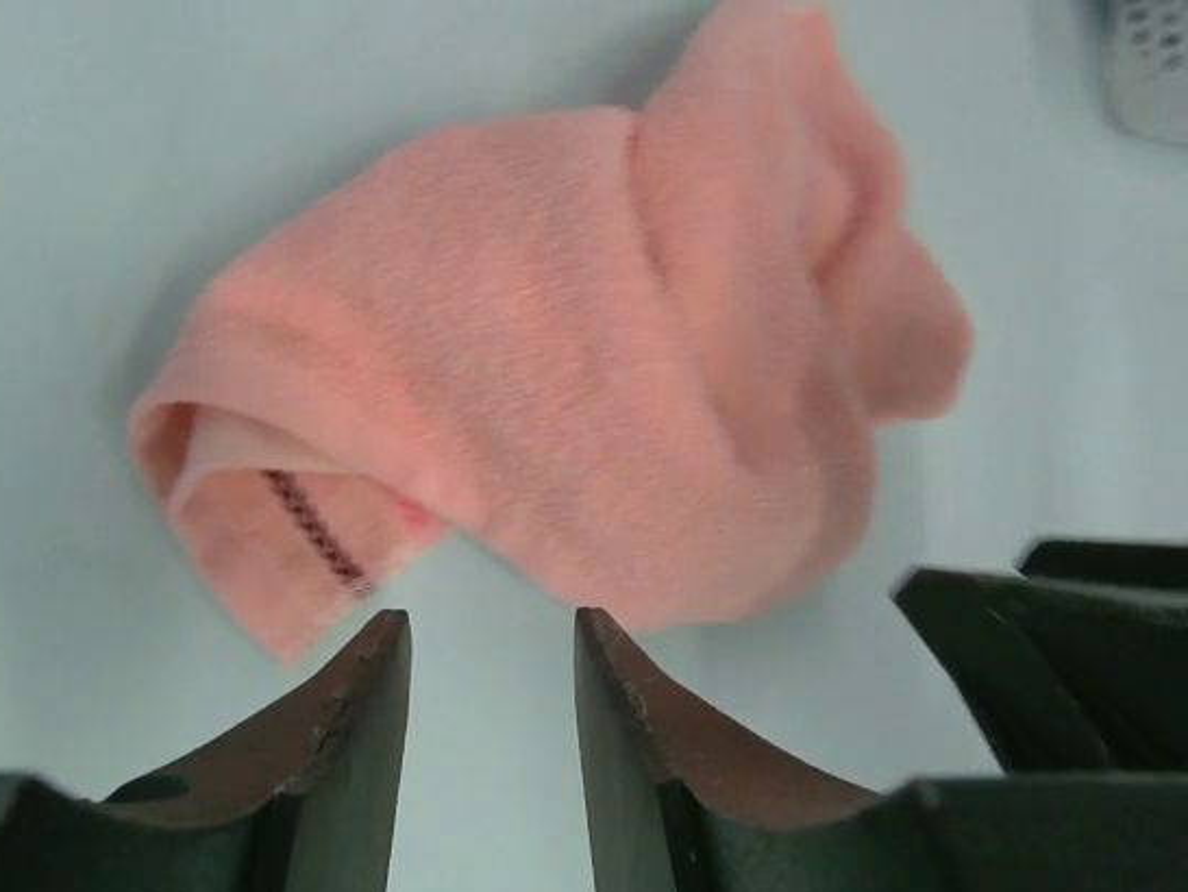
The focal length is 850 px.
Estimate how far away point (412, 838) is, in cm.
27.1
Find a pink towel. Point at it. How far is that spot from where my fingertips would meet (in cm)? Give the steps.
Where the fingertips would meet: pixel (478, 626), depth: about 14.9 cm
Pink towel: pixel (601, 416), depth: about 25.2 cm
Ahead = object depth - fingertip depth = 25.2 - 14.9 = 10.3 cm
Right of the fingertips: about 3.5 cm
Down from the fingertips: about -5.0 cm
Total distance = sqrt(ahead^2 + right^2 + down^2) = sqrt(10.3^2 + 3.5^2 + (-5.0)^2) = 12.0 cm
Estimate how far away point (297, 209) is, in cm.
26.2
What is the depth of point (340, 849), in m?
0.09
